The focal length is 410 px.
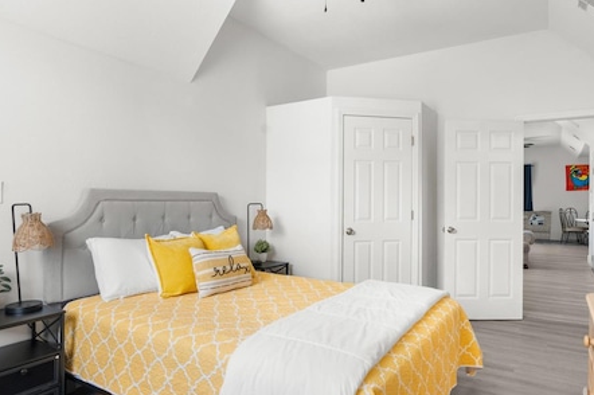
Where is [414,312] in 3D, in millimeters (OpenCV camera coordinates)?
(610, 594, 2107)

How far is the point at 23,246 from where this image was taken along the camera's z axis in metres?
2.30

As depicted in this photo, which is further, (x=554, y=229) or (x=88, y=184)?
(x=554, y=229)

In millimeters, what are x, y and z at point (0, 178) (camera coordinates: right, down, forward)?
(-1717, -113, 2448)

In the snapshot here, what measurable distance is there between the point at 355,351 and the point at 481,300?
3.20 metres

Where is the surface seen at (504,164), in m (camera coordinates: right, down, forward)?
(2.20, -0.35, 4.28)

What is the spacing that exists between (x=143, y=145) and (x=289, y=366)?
2.28 meters

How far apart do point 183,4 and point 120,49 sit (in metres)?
0.56

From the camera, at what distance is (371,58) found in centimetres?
496

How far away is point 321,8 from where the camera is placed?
3.80 metres

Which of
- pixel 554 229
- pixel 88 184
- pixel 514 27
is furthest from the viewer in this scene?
pixel 554 229

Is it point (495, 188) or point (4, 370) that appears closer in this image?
point (4, 370)

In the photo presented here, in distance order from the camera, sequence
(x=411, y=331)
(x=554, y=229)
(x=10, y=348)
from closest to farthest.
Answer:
1. (x=411, y=331)
2. (x=10, y=348)
3. (x=554, y=229)

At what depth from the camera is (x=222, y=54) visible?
3891 millimetres

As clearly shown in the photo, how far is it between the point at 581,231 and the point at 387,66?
27.0 feet

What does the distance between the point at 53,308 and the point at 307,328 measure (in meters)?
1.57

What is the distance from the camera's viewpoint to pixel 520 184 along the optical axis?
14.0 ft

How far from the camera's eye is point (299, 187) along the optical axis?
13.9 ft

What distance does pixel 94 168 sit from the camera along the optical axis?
2911 mm

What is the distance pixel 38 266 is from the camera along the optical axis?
2594 mm

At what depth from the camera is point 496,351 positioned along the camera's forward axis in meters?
3.32

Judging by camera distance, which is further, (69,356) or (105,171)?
(105,171)

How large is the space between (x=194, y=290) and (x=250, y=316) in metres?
0.70
